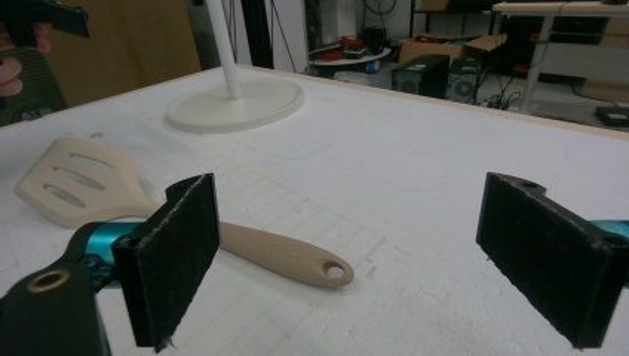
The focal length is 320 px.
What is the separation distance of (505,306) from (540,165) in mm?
171

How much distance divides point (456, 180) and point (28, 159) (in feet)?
1.626

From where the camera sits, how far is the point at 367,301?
18.7 centimetres

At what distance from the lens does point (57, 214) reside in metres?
0.271

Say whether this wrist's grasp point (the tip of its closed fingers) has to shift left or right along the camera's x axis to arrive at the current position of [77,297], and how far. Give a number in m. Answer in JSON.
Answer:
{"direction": "left", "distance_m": 0.048}

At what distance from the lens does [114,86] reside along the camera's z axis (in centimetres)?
165.1

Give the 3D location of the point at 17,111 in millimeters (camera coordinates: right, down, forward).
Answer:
(-1701, -375, 1834)

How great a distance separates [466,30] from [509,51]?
0.640 metres

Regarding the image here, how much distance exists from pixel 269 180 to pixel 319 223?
82mm

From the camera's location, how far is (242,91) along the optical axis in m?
0.526

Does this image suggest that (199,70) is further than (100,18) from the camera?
Yes

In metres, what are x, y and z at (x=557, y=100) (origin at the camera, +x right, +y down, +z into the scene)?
(1.576, -0.503, 2.076)

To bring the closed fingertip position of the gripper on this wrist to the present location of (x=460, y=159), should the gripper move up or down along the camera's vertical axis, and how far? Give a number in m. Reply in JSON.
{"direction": "up", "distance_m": 0.024}

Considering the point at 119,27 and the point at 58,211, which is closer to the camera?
the point at 58,211

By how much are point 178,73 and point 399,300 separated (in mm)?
2030

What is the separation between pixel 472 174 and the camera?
0.287m

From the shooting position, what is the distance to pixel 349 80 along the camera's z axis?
2723 millimetres

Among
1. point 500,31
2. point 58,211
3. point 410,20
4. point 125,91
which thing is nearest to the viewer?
point 58,211

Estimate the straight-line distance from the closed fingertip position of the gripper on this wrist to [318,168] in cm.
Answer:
20.9

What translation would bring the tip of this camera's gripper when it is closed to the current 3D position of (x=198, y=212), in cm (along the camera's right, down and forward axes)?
(-4.0, 0.3, -2.7)

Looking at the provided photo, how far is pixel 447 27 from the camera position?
307.6 cm

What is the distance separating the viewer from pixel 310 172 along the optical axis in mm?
314

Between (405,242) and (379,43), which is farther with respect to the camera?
(379,43)

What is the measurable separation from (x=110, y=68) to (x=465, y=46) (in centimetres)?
226.7

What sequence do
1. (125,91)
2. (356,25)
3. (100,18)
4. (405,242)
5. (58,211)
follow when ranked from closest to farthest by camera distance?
(405,242)
(58,211)
(100,18)
(125,91)
(356,25)

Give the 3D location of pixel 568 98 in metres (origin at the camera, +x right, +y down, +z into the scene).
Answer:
(1.647, -0.511, 2.069)

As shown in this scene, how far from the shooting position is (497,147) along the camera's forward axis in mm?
323
